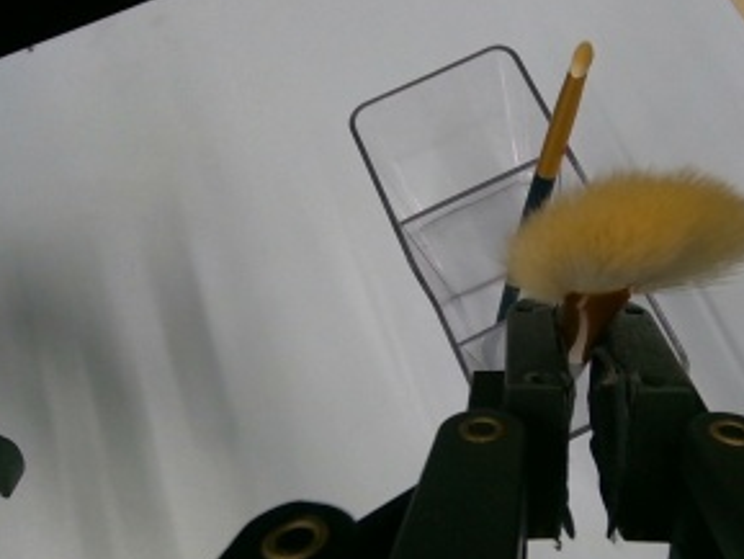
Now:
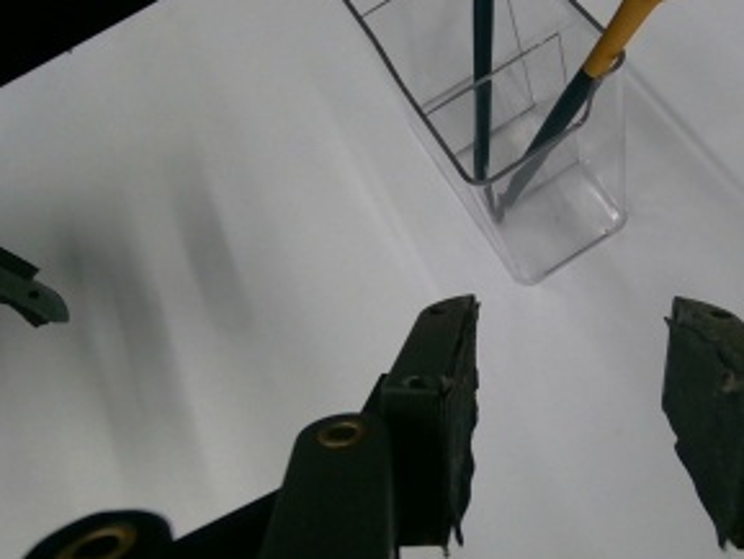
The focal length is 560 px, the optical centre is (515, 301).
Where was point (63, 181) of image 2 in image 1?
[24, 213]
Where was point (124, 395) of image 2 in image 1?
[95, 484]
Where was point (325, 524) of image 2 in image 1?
on the gripper
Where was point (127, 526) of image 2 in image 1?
on the gripper
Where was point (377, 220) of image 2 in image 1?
[376, 334]
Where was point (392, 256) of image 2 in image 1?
[389, 380]
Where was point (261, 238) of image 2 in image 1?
[250, 330]
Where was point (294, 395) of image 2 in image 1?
hidden
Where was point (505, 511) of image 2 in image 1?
out of view
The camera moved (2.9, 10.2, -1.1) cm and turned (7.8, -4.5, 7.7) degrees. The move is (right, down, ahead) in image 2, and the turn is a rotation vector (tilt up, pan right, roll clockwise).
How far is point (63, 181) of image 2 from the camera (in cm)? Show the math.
Same point in image 1: (24, 213)
Lens distortion: small
Corrected for the turn = (24, 213) rotated by (-7.8, 4.5, -7.7) degrees = (97, 352)
Shift in y = 352 - 181 = 171 px
Pixels from centre = 352 - 301 = 51 px
Depth = (focal length * move down - pixels from centre * move ahead) / shift = (560 * 10.2 - 51 * (-1.1)) / 171 = (5712 - (-56.1)) / 171 = 5768.1 / 171 = 33.7 cm
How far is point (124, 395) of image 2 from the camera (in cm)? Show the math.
Same point in image 1: (95, 484)
Lens distortion: small
Corrected for the turn = (95, 484) rotated by (-7.8, 4.5, -7.7) degrees = (170, 614)
Shift in y = 614 - 395 = 219 px
Pixels from centre = 614 - 301 = 313 px
Depth = (focal length * move down - pixels from centre * move ahead) / shift = (560 * 10.2 - 313 * (-1.1)) / 219 = (5712 - (-344.3)) / 219 = 6056.3 / 219 = 27.7 cm
